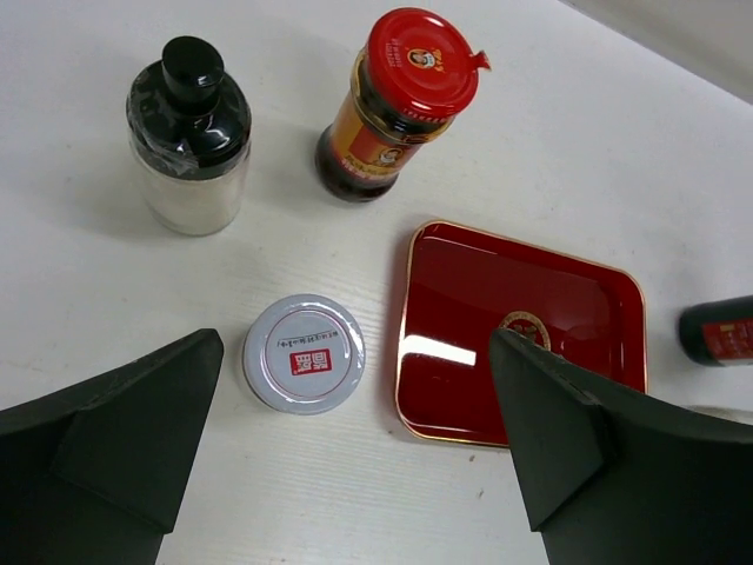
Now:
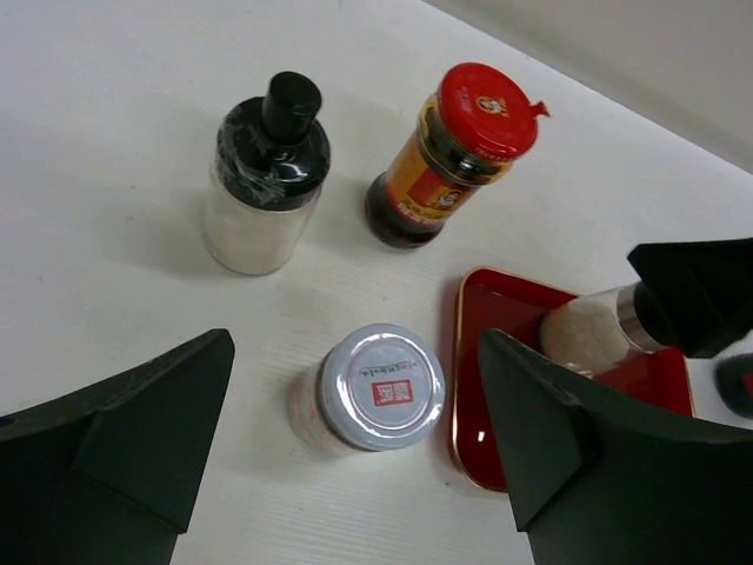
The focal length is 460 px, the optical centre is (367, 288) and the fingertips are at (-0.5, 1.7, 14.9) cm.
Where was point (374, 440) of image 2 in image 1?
[294, 406]
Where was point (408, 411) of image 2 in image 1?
[328, 378]
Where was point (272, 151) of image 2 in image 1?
[182, 121]
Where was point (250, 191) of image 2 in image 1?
[163, 163]
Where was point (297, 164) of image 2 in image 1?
[218, 128]
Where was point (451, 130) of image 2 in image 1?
[380, 90]
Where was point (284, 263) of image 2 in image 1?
[229, 221]
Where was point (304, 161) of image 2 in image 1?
[224, 126]
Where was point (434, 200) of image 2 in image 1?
[375, 158]
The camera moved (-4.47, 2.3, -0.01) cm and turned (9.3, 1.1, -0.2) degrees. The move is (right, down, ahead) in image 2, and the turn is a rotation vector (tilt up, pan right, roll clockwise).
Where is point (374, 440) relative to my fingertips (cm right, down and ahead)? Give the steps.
Same point in image 1: (294, 406)
Lens distortion: small
Corrected for the turn = (294, 406) rotated by (-9.3, -1.1, 0.2) degrees = (280, 490)
Shift in x = 280 − 374 = -94 px
Pixels from centre = 280 − 367 = -87 px
Depth = (focal length × move right − pixels from centre × move ahead) / shift = (460 × (-4.47) − (-87) × (-0.01)) / (-94) = (-2056.2 − 0.87) / (-94) = -2057.07 / (-94) = 21.9 cm
Right of the camera = (x − centre x) × depth / focal length = (374 − 367) × 21.9 / 460 = 0.3 cm
Down from the camera = (y − centre y) × depth / focal length = (440 − 288) × 21.9 / 460 = 7.2 cm
Offset = (right, down, depth) − fingertips = (0.3, 7.2, 21.9) − (-0.5, 1.7, 14.9) = (0.8, 5.5, 7.0) cm
Between the fingers? no
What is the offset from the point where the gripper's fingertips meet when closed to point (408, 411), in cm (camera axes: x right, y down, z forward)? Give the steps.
Same point in image 1: (328, 378)
Lens distortion: small
Corrected for the turn = (328, 378) rotated by (-9.3, -1.1, 0.2) degrees = (317, 459)
Shift in x = 317 − 408 = -91 px
Pixels from centre = 317 − 367 = -50 px
Depth = (focal length × move right − pixels from centre × move ahead) / shift = (460 × (-4.47) − (-50) × (-0.01)) / (-91) = (-2056.2 − 0.5) / (-91) = -2056.7 / (-91) = 22.6 cm
Right of the camera = (x − centre x) × depth / focal length = (408 − 367) × 22.6 / 460 = 2.0 cm
Down from the camera = (y − centre y) × depth / focal length = (411 − 288) × 22.6 / 460 = 6.0 cm
Offset = (right, down, depth) − fingertips = (2.0, 6.0, 22.6) − (-0.5, 1.7, 14.9) = (2.5, 4.3, 7.7) cm
Between the fingers? no
